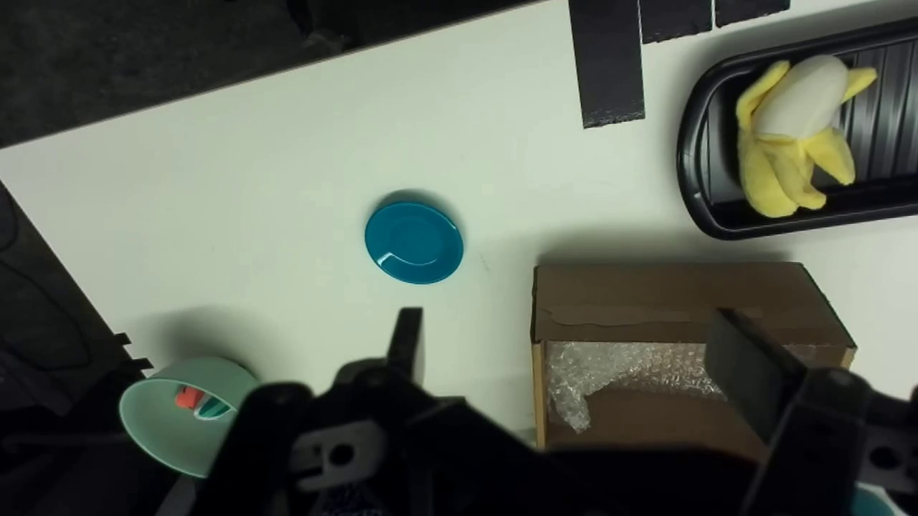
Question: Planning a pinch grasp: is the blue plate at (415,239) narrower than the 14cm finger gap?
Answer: yes

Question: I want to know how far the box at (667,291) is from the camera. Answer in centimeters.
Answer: 45.5cm

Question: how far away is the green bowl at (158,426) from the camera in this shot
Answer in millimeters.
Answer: 641mm

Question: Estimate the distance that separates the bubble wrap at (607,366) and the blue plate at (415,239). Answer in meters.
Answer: 0.221m

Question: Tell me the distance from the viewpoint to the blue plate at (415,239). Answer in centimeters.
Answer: 52.2cm

